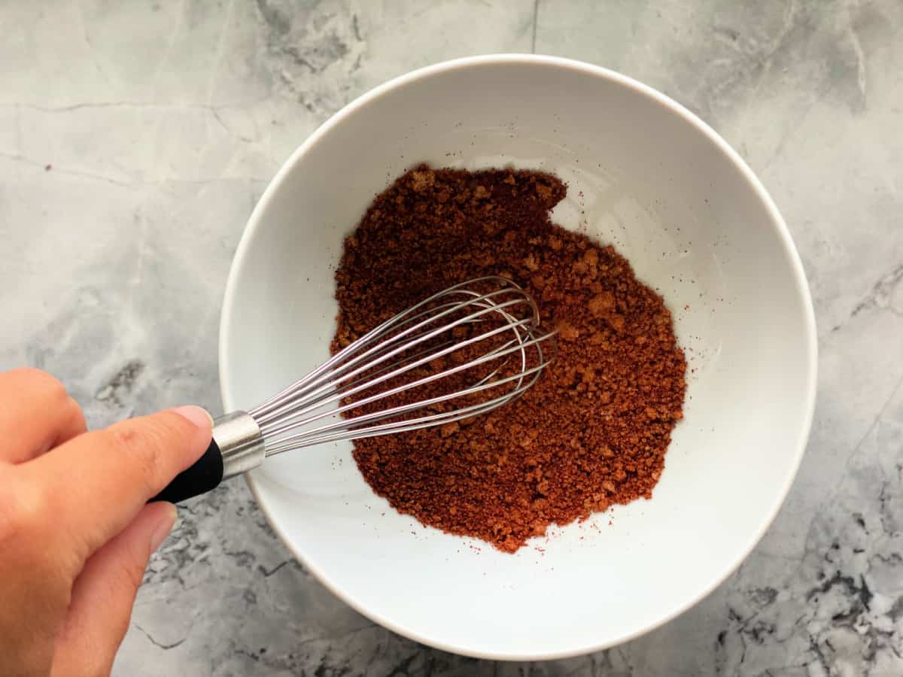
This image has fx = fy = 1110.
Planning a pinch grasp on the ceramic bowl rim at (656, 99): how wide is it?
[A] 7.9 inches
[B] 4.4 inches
A
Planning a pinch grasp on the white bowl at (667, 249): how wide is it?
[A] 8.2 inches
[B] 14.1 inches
A
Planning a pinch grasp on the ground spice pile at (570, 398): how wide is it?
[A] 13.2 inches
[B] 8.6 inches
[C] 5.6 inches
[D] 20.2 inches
C
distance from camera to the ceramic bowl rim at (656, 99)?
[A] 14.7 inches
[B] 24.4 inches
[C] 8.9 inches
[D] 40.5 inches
A
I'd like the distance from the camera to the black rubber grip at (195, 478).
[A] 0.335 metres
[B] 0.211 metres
A
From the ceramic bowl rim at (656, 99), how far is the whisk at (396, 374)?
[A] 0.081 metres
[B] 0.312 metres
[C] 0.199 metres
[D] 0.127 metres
D
